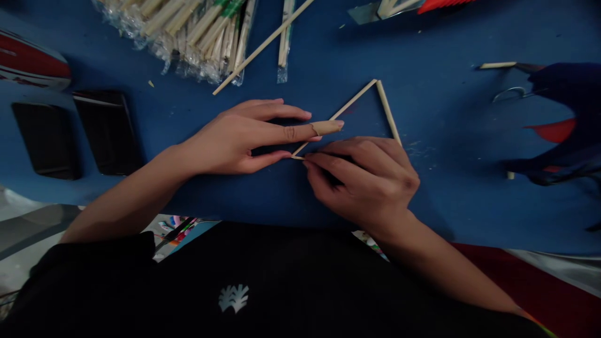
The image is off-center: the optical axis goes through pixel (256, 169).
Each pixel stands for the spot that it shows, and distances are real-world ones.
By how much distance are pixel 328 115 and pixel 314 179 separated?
0.334 ft

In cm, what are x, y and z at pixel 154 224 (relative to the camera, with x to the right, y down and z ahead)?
(-103.9, 74.6, 153.0)

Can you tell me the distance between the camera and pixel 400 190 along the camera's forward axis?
0.412 ft

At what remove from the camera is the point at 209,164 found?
0.517 ft

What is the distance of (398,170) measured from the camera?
0.129 metres

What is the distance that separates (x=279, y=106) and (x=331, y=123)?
0.192 ft

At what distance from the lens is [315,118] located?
0.180m

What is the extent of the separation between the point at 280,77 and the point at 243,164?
13.7 centimetres

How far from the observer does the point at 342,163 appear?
0.146 meters

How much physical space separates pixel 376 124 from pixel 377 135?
1.6cm

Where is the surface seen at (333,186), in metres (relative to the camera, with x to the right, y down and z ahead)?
(0.087, 0.026, 0.172)

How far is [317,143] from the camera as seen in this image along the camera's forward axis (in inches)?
7.45

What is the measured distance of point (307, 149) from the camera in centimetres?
19.3

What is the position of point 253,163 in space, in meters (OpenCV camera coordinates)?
(-0.004, -0.008, 0.170)

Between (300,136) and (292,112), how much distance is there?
0.048 meters

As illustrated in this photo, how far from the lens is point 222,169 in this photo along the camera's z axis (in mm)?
165

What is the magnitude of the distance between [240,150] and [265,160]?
0.148ft

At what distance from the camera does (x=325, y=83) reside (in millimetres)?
170
